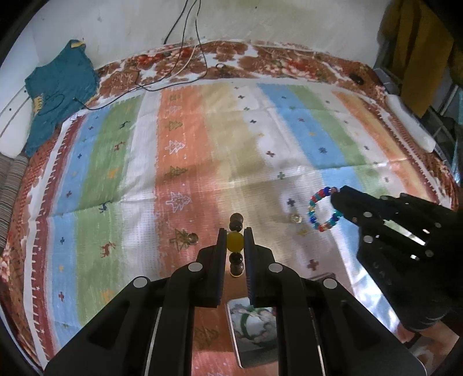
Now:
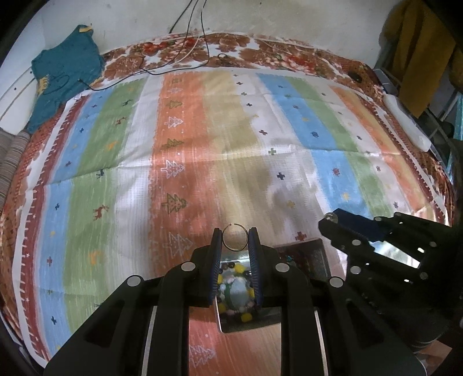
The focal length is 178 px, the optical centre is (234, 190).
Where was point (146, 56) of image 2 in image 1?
[141, 70]
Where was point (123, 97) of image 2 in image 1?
[120, 118]
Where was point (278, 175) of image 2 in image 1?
[288, 201]
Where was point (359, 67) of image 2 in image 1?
[360, 68]
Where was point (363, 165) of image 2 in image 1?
[372, 178]
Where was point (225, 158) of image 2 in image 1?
[232, 187]
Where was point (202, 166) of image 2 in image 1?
[209, 196]
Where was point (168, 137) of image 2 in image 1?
[170, 164]
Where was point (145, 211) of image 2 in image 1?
[154, 249]
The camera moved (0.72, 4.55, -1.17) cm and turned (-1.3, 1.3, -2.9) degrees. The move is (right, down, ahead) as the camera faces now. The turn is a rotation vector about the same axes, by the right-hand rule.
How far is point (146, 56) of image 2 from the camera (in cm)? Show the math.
In image 1: (141, 70)
Lens distortion: too large to triangulate
Depth ≈ 53.0 cm
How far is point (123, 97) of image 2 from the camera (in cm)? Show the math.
In image 1: (120, 118)
Lens distortion: too large to triangulate
Depth ≈ 39.8 cm
